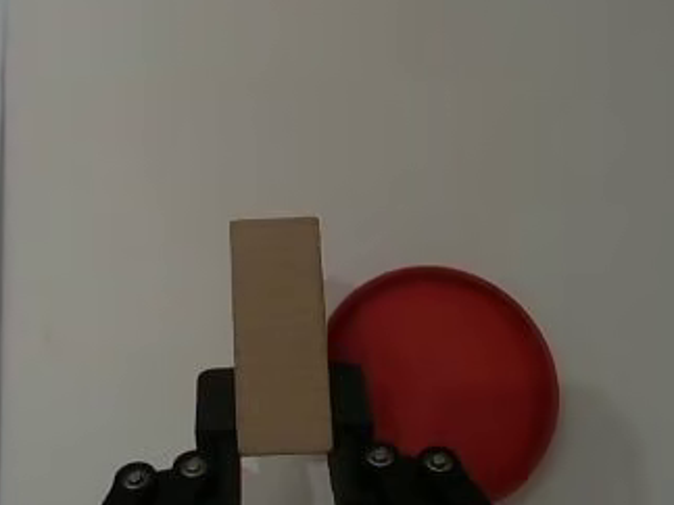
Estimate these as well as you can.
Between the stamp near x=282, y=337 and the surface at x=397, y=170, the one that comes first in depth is the stamp near x=282, y=337.
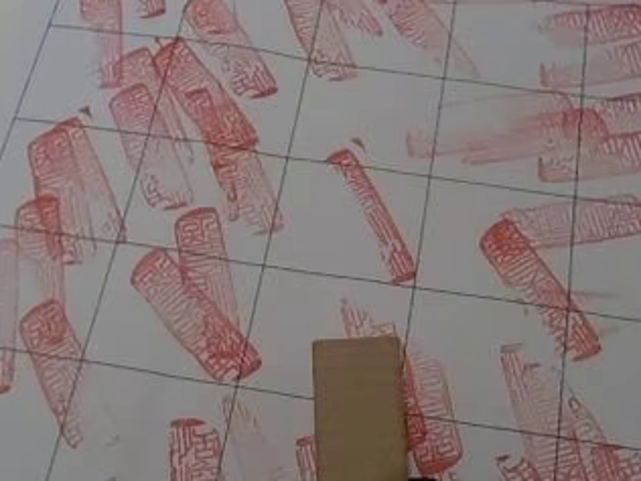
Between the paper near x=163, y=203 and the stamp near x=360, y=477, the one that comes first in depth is the stamp.
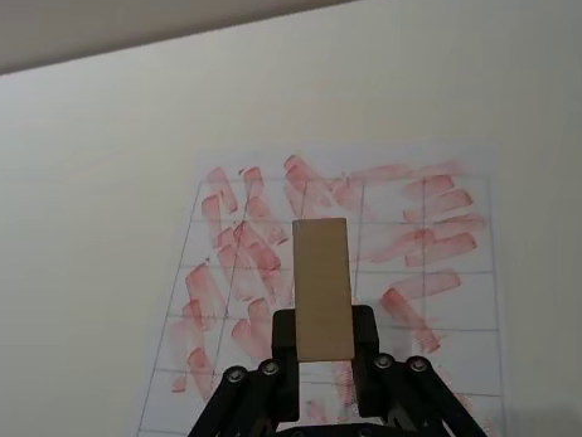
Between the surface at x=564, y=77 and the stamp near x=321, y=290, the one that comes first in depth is the stamp near x=321, y=290.
